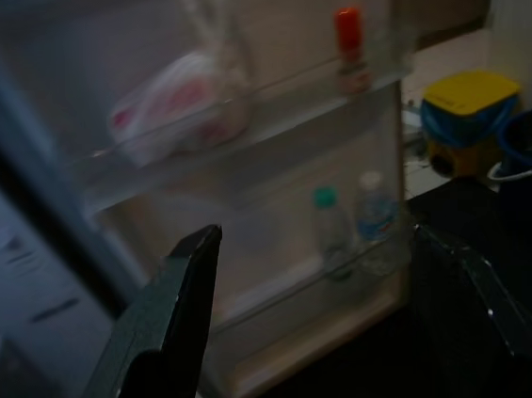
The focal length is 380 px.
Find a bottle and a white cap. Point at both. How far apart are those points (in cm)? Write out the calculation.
Bottle: at (331, 224), depth ~ 44.7 cm
White cap: at (372, 181), depth ~ 44.8 cm
Offset in the image plane ~ 7.0 cm
Depth offset = 44.8 - 44.7 = 0.1 cm
Total distance = sqrt(offset in the image plane**2 + depth offset**2) = sqrt(7.0**2 + 0.1**2) = 7.0 cm
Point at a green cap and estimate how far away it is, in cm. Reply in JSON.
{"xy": [326, 196], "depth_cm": 41.7}
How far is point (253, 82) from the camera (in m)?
0.371
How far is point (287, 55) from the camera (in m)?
0.374
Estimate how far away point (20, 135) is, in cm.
28.8
